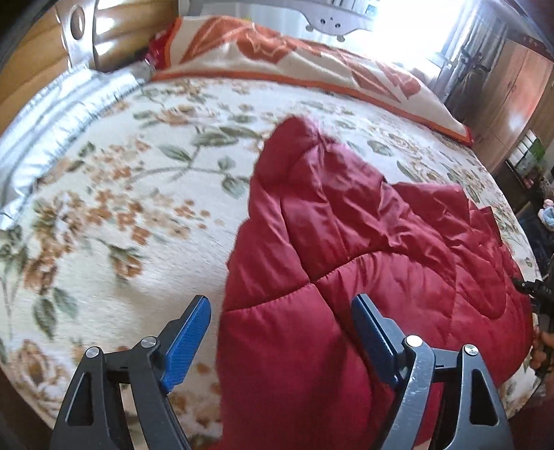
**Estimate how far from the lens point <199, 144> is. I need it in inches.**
The camera is 16.2 in from point <199, 144>.

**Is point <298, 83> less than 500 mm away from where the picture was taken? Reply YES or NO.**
NO.

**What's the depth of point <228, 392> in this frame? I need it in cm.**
Maybe 9.5 cm.

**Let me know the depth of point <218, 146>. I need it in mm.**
415 mm.

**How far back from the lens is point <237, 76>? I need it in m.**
0.724 m.

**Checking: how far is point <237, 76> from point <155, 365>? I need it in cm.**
Roughly 92.6 cm in a straight line.

